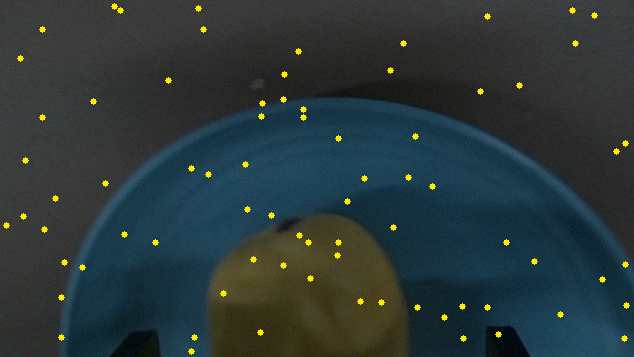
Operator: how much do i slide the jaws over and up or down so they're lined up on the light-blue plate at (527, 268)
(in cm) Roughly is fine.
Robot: Shift it 6 cm right and 2 cm up.
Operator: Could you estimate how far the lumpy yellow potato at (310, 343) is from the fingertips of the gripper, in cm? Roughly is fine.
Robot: Something like 2 cm.
